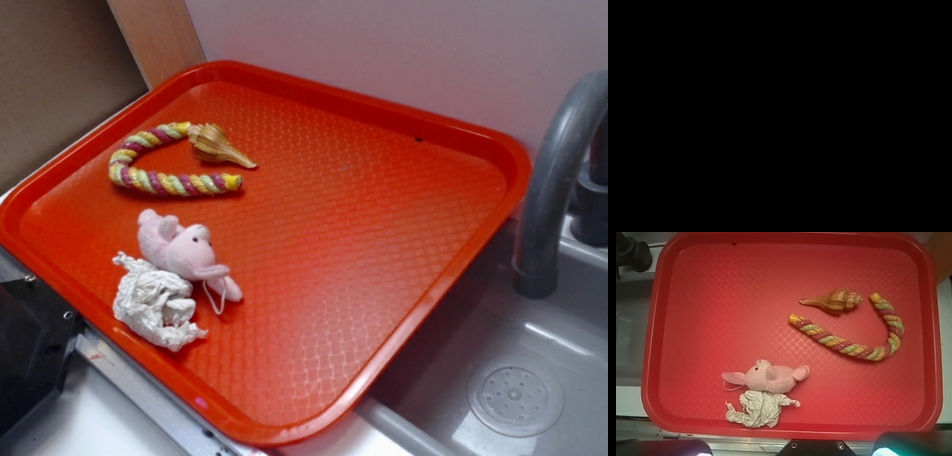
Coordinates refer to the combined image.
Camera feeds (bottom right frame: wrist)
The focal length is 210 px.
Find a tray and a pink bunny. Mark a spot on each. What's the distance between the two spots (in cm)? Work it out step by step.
Tray: at (710, 296), depth ≈ 31.9 cm
Pink bunny: at (768, 376), depth ≈ 26.0 cm
Gap in the image plane ≈ 15.9 cm
Depth gap = 31.9 - 26.0 = 5.9 cm
Straight-line distance = sqrt(gap in the image plane^2 + depth gap^2) = sqrt(15.9^2 + 5.9^2) = 17.0 cm
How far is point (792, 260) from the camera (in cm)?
32.0
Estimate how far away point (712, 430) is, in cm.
28.3
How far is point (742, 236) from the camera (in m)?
0.318
